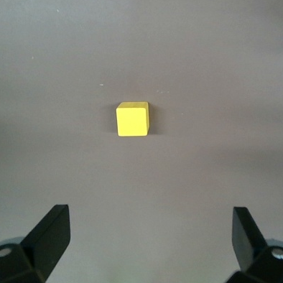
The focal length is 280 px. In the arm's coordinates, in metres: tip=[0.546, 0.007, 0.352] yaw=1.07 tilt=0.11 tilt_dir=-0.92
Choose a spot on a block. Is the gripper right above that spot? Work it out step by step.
Block: pixel (132, 119)
Spot straight below the gripper: (172, 103)
Error right in the image ≈ -0.065 m
Error up in the image ≈ -0.017 m
Image right, in the arm's axes = (cos(yaw), sin(yaw)) = (cos(1.07), sin(1.07)) = (0.480, 0.877)
Image up, in the arm's axes = (-sin(yaw), cos(yaw)) = (-0.877, 0.480)
Move = error right × image right + error up × image up = -0.065 × (0.480, 0.877) + (-0.017) × (-0.877, 0.480) = (-0.016, -0.065) m
New position = tip + move = (0.546, 0.007) + (-0.016, -0.065) = (0.530, -0.058) m
Length of the move = √((-0.016)² + (-0.065)²) = 0.067 m
Lined up (within 0.02 m)? 0.067 ≥ 0.02, so no
